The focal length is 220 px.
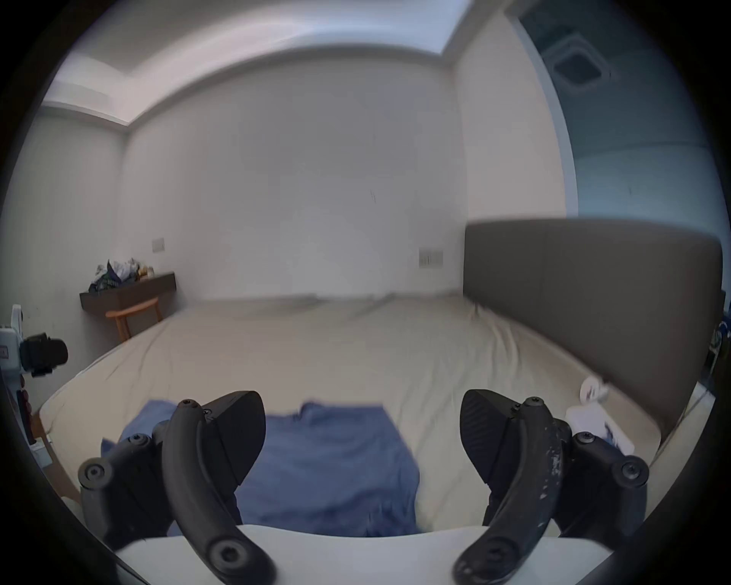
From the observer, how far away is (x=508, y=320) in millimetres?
939

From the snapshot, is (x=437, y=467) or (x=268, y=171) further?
(x=268, y=171)

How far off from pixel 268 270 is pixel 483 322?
4.412 feet

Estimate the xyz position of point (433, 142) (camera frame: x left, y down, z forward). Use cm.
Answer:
(-47.6, -106.0, 123.7)

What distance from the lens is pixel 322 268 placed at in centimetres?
140.2

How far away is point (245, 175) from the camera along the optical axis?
1.20 metres

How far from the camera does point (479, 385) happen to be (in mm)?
518

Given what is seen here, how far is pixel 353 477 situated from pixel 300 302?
1.12m

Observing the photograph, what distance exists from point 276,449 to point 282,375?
0.911 ft

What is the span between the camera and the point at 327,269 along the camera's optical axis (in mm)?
1407

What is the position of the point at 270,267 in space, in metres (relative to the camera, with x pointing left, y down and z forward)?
(0.650, -0.177, 1.371)

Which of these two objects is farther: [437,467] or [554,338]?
[554,338]

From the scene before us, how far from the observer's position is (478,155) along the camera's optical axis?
1.11m

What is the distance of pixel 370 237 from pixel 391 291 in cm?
39.0

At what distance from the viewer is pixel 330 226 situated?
134.1 centimetres

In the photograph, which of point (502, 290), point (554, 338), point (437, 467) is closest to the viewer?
point (437, 467)

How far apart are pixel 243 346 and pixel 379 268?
3.161 ft

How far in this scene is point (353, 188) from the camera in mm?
1294

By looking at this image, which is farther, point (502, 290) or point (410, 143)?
point (410, 143)

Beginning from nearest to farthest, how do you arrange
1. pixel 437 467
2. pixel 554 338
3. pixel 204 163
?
pixel 437 467, pixel 554 338, pixel 204 163

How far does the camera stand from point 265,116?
43.17 inches

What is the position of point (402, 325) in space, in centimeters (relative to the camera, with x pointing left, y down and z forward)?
(-16.8, 14.8, 97.0)

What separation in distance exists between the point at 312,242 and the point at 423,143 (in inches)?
40.73
